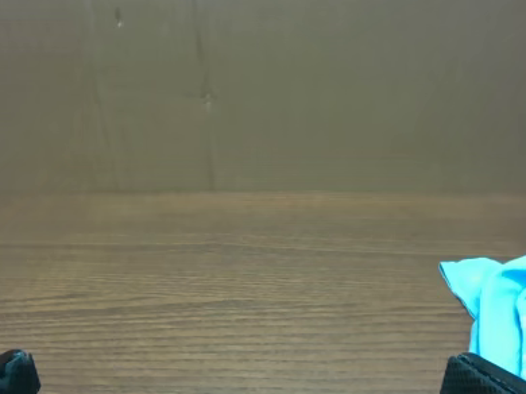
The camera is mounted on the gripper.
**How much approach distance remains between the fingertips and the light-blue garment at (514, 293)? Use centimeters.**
22.2 centimeters

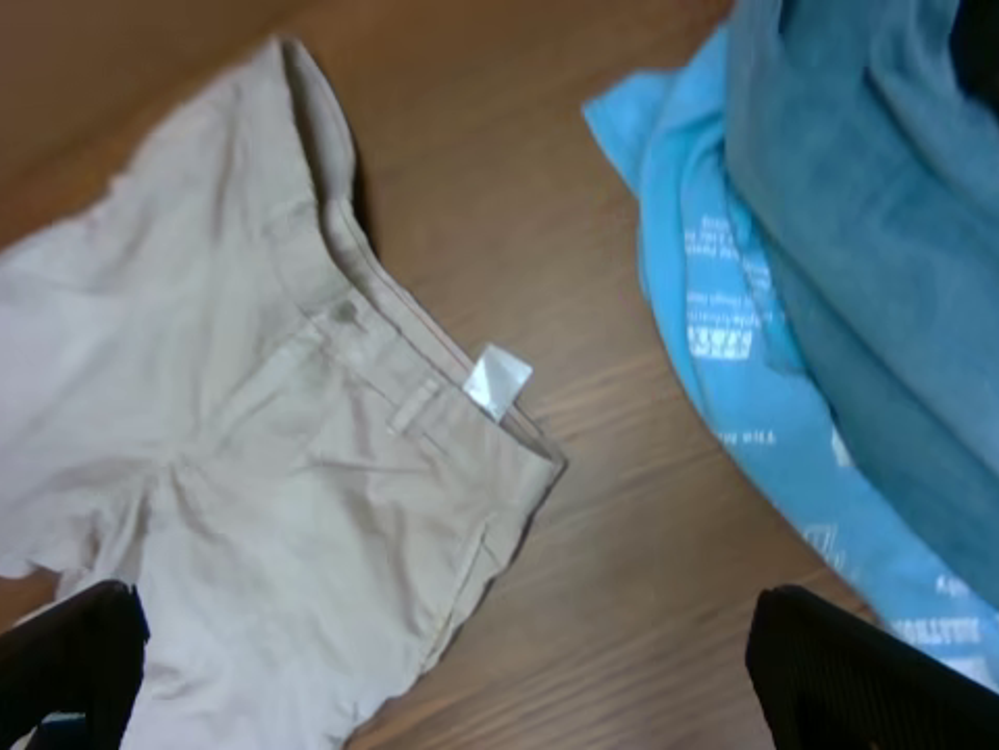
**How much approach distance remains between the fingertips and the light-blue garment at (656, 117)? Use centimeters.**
42.0 centimeters

